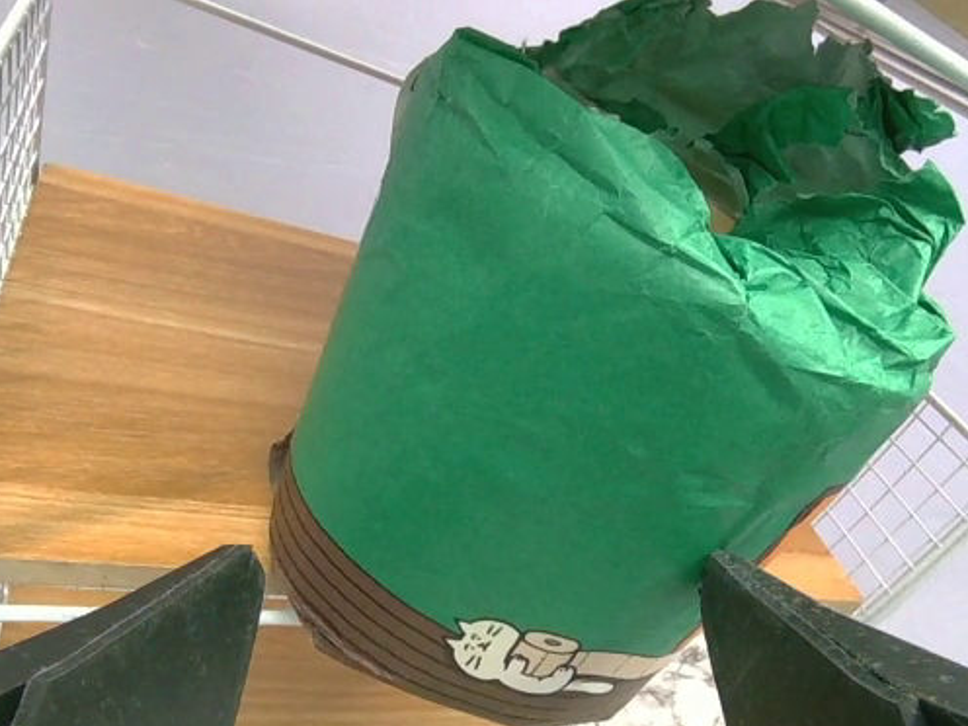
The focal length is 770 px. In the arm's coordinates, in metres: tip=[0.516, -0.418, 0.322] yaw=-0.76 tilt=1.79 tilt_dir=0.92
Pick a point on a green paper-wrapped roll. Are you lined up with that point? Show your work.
Green paper-wrapped roll: at (580, 389)
Going straight down, the gripper lands at: (472, 572)
Gap right in the picture: about -0.001 m
Gap up in the picture: about -0.002 m
Picture right, in the arm's axes = (cos(yaw), sin(yaw)) = (cos(-0.76), sin(-0.76)) = (0.725, -0.689)
Picture up, in the arm's axes = (-sin(yaw), cos(yaw)) = (0.689, 0.725)
Move = gap right * picture right + gap up * picture up = -0.001 * (0.725, -0.689) + (-0.002) * (0.689, 0.725) = (-0.002, -0.001) m
New position = tip + move = (0.516, -0.418) + (-0.002, -0.001) = (0.514, -0.419) m
Length of the move = sqrt((-0.002)^2 + (-0.001)^2) = 0.002 m
Lined up (within 0.02 m)? 0.002 < 0.02, so yes
